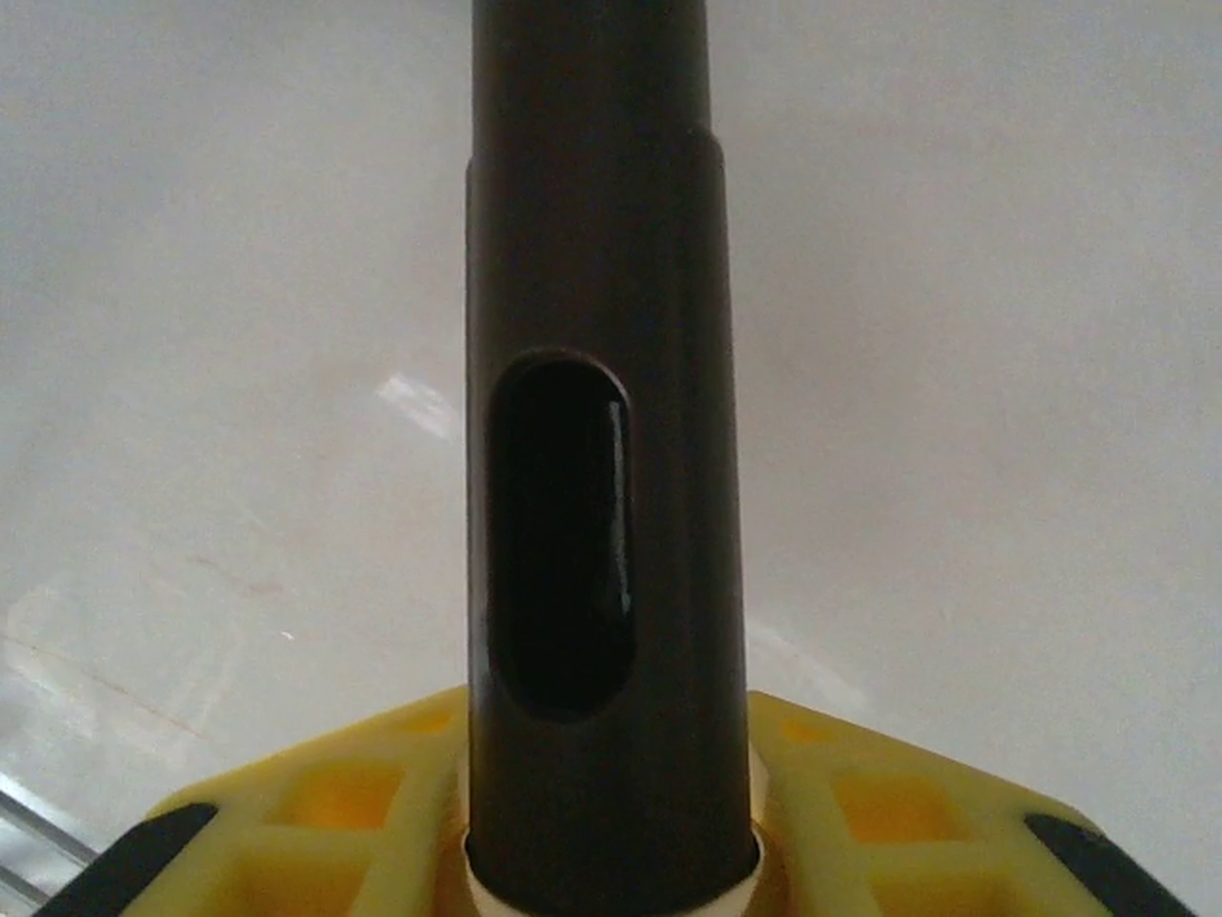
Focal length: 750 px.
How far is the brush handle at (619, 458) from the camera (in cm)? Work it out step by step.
Actual size ~ 2.2 cm
Opposite edges: (466, 458), (736, 458)
Size in pixels = 736 - 466 = 270 px
Depth = focal length * actual size / size in pixels = 750 * 2.2 / 270 = 6.1 cm
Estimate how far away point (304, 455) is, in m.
0.15
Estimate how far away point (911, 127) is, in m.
0.11
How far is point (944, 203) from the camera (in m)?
0.12
